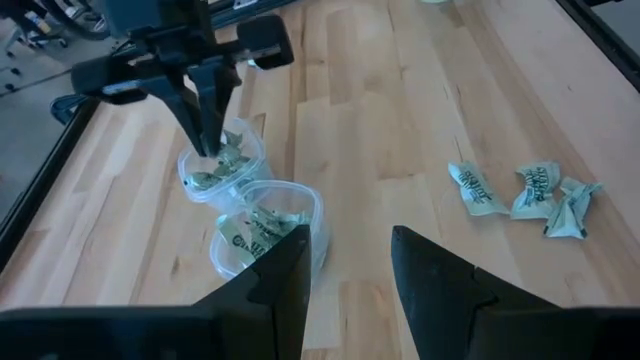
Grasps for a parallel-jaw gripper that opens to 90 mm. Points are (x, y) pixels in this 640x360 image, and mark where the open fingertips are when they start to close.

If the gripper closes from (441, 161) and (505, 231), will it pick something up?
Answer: Yes

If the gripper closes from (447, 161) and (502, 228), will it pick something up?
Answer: Yes

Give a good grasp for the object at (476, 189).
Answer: [[441, 158], [513, 233]]

